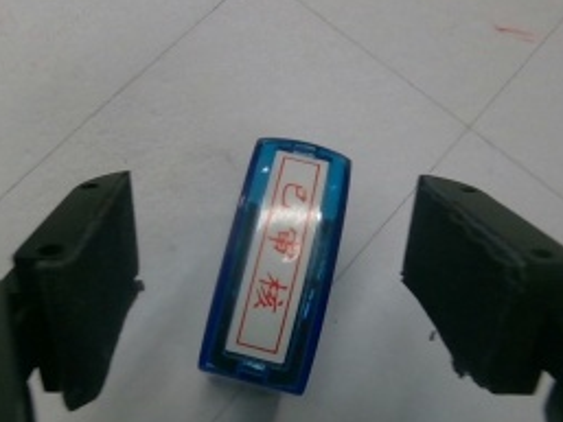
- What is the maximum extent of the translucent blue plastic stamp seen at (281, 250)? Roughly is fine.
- Estimated 4 centimetres.
